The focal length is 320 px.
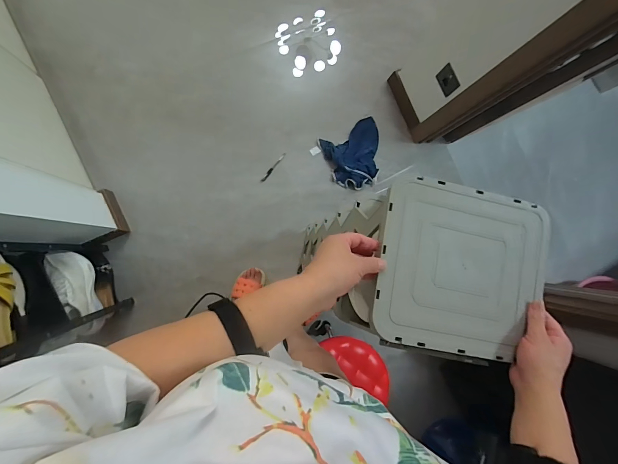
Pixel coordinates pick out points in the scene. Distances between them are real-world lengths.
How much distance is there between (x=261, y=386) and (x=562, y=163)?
1.769 meters

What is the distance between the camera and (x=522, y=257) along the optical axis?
47.5cm

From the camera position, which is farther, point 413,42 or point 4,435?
point 413,42

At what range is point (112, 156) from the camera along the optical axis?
1.157m

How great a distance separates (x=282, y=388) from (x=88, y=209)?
3.511 feet

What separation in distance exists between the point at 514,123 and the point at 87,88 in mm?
1738

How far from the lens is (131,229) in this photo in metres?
1.187

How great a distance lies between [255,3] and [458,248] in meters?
1.730

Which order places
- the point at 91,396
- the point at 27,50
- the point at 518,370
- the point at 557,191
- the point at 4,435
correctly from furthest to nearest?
the point at 557,191 → the point at 27,50 → the point at 518,370 → the point at 91,396 → the point at 4,435

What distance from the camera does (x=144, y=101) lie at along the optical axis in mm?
1190

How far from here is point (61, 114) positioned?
1.108 meters

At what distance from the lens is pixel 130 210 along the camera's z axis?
118.2cm

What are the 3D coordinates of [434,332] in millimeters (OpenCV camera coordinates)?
(171, 137, 434)

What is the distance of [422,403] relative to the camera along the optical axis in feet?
4.449

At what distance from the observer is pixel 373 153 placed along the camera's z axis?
1.339 meters

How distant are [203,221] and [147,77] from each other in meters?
0.581

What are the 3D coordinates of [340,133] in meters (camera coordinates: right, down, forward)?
(0.131, -0.409, 1.326)

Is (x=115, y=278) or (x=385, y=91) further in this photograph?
(x=385, y=91)

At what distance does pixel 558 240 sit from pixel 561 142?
0.438 m

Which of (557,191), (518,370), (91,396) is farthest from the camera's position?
(557,191)

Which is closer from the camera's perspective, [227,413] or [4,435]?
[4,435]

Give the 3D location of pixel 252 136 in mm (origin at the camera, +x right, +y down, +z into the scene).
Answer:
(-224, -375, 1258)

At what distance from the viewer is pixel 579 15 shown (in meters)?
0.676
